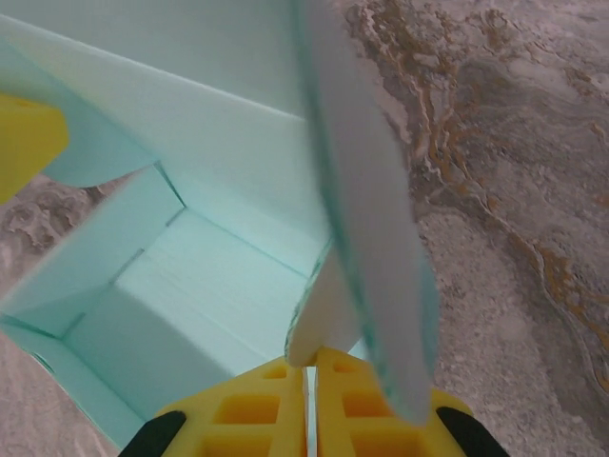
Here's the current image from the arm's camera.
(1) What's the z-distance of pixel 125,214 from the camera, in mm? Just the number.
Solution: 197
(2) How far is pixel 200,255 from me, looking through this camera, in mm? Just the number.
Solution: 207
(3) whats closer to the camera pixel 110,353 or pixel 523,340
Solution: pixel 523,340
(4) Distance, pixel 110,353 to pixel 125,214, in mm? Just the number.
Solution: 73
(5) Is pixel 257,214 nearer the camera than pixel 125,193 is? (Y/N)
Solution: Y
